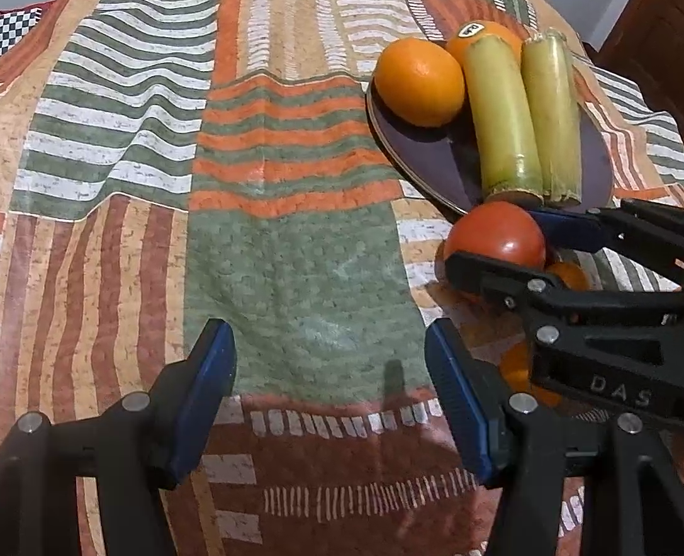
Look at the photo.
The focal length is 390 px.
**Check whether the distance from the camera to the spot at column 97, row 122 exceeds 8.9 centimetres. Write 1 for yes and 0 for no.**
1

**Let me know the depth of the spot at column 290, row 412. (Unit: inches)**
around 5 inches

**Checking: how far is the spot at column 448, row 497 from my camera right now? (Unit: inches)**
around 5 inches

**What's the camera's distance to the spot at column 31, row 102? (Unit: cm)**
around 16 centimetres

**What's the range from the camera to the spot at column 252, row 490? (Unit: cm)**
around 12 centimetres

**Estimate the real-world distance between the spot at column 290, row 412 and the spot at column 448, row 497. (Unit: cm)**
around 7 centimetres

